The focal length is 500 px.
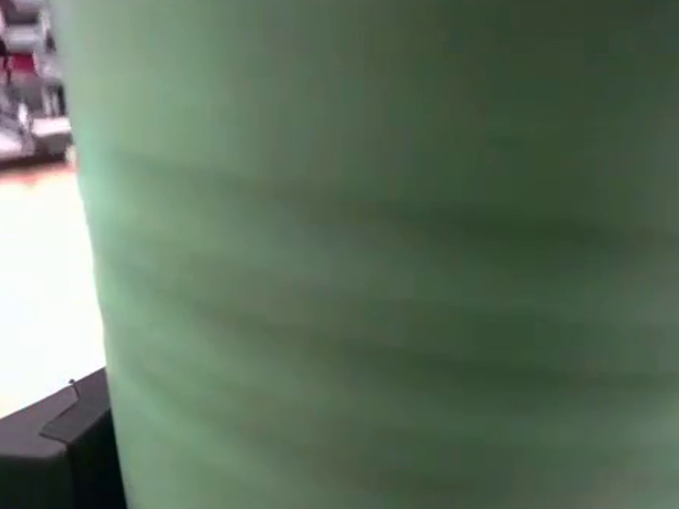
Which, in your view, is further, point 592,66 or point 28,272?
point 28,272

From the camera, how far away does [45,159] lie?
510 mm

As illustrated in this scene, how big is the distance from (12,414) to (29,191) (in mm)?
479

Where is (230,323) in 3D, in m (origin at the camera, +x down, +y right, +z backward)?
(0.007, -0.012, -0.052)

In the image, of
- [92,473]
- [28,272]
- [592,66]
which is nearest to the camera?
[592,66]

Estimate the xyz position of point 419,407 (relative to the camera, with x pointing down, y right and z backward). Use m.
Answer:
(0.015, 0.008, -0.050)

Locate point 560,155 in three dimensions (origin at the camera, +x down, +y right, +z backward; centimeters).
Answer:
(-0.8, 1.9, -4.2)

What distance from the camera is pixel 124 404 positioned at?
6.4 centimetres

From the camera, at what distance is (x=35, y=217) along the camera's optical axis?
414 millimetres

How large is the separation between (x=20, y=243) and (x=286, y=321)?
0.404m

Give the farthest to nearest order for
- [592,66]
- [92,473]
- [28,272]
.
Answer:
[28,272] → [92,473] → [592,66]

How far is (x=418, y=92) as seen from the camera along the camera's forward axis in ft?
0.135

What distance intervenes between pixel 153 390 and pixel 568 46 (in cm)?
5.6

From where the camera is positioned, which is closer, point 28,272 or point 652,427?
point 652,427

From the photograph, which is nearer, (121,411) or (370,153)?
(370,153)

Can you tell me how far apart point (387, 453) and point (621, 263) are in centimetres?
2.9

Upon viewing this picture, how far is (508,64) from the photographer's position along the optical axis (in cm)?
4.0

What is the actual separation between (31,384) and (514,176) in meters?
0.232

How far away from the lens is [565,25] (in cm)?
3.9

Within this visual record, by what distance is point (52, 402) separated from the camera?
6.6cm

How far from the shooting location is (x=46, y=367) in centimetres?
21.9

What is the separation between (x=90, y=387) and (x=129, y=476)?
1.4cm

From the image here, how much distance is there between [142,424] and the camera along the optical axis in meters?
0.062
